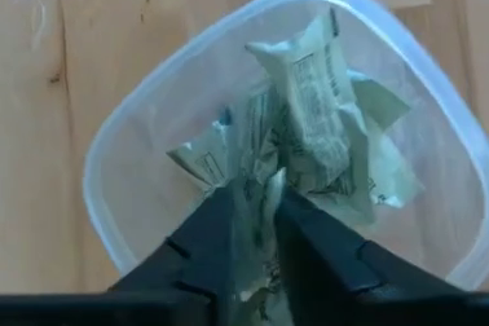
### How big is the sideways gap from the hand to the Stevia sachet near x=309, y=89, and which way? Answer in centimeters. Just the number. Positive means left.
-1.0

